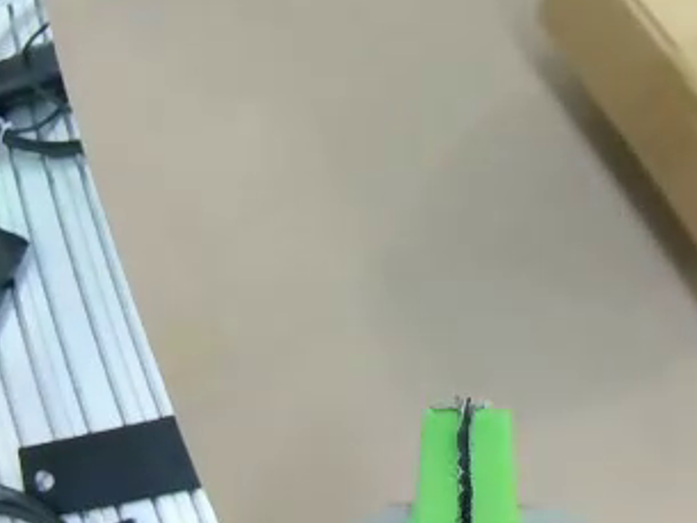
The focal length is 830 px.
| the surface at (193, 227)/the surface at (17, 348) farther from lens | The surface at (17, 348). |
| depth reading for the surface at (417, 167) | 538 millimetres. |
| the surface at (581, 343) camera depth | 495 millimetres. |
| est. distance the surface at (492, 259) to the surface at (574, 366) | 85 millimetres. |
| Euclidean the surface at (620, 192)–the surface at (193, 227) | 282 millimetres. |
| Distance (the surface at (17, 348), the surface at (417, 167)) | 374 millimetres. |
